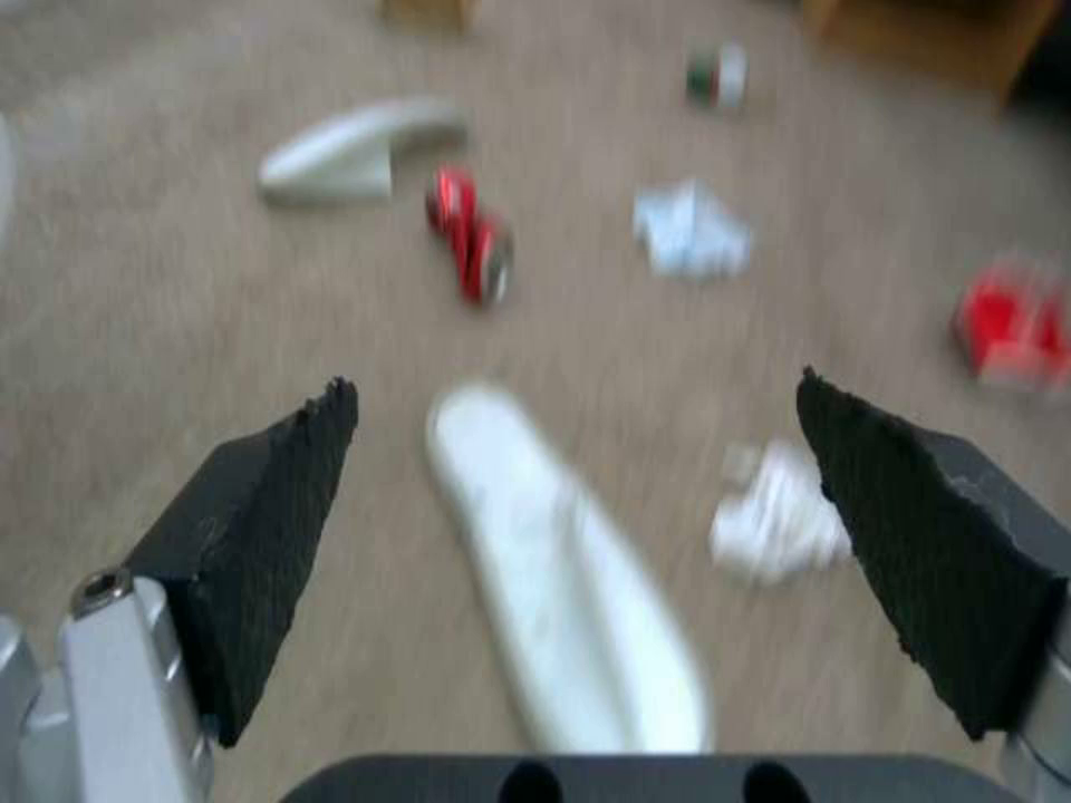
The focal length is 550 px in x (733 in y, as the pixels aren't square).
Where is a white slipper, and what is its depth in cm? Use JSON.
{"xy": [608, 678], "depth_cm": 31.2}
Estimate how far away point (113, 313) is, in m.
0.444
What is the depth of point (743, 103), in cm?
93.2
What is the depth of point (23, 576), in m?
0.319
